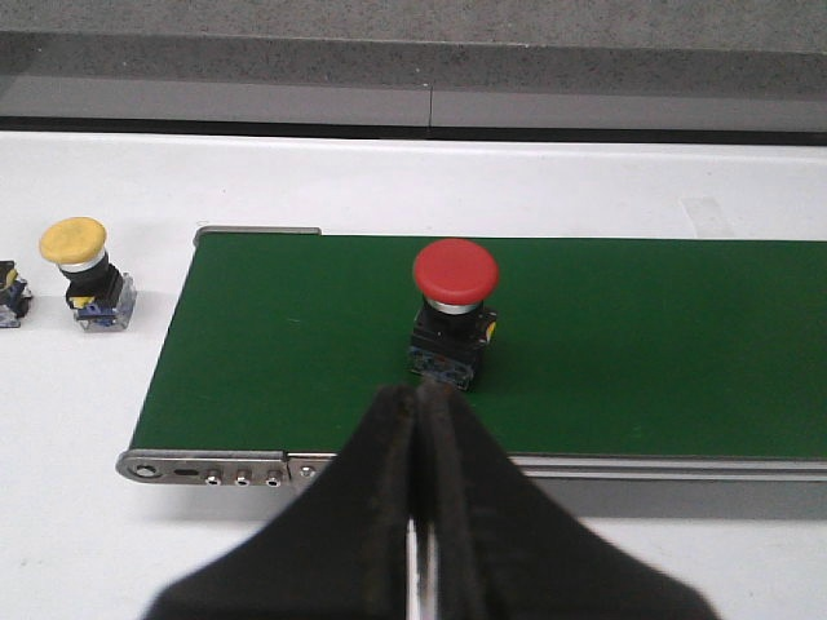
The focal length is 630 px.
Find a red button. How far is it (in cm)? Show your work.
Pixel: (455, 270)
Opposite edges: (414, 271), (498, 271)
Apparent span = 498 - 414 = 84 px
Physical span ≈ 3.8 cm
Depth = focal length * physical span / apparent span = 630 * 3.8 / 84 = 28.5 cm
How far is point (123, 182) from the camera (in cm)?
53.4
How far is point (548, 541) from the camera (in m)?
0.068
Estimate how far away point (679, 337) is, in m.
0.352
